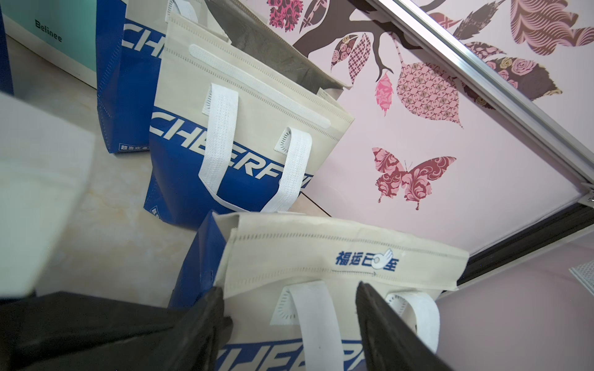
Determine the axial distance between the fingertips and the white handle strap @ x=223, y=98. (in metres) 0.149 metres.
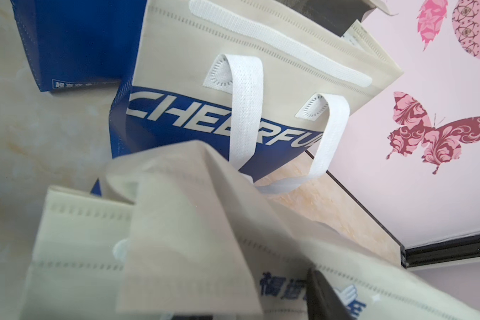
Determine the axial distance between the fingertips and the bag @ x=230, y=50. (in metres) 0.103 metres.
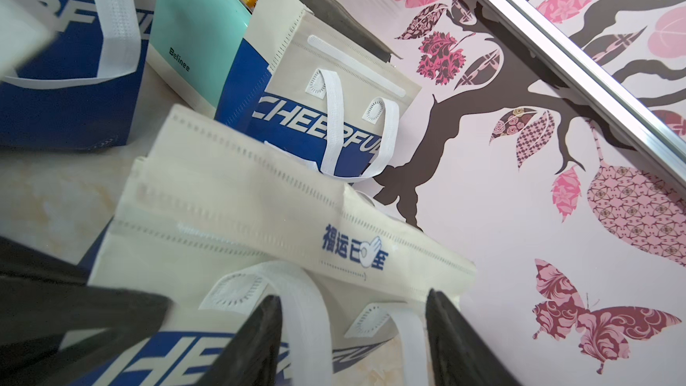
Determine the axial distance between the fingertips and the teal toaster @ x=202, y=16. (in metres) 0.368 metres.
